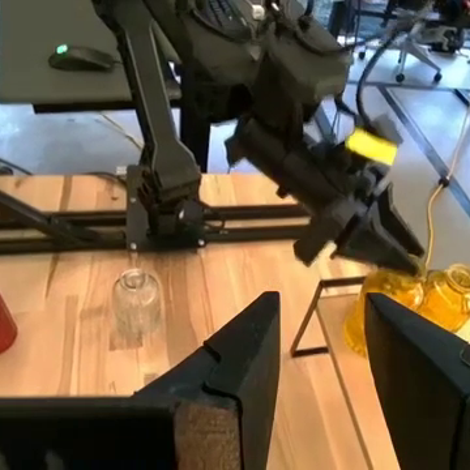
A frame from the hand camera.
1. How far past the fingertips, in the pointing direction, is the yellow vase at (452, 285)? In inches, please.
Roughly 11.9 inches.
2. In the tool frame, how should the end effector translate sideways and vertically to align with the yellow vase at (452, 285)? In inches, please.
Right by 6.3 inches, down by 5.9 inches.
